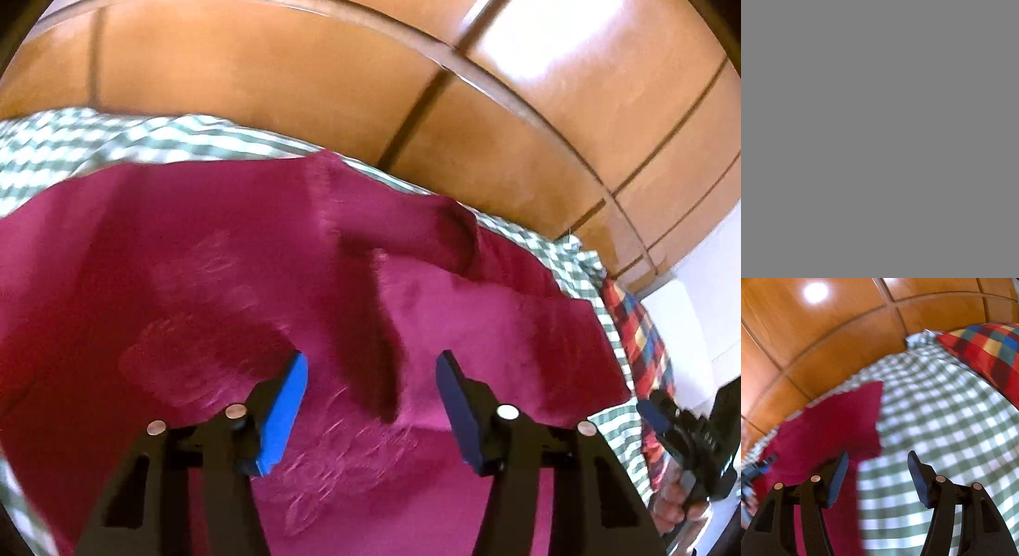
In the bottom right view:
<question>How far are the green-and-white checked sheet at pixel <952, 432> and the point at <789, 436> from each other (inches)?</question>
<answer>About 14.8 inches, straight-line.</answer>
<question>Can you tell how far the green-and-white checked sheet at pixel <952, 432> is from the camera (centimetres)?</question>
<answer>Estimated at 15.8 centimetres.</answer>
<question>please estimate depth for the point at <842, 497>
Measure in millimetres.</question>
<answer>Maybe 159 millimetres.</answer>
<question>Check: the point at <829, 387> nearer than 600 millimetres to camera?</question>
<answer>yes</answer>
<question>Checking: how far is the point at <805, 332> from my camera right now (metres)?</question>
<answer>Its depth is about 0.266 metres.</answer>
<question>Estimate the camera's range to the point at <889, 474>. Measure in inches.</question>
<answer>Its depth is about 6.6 inches.</answer>
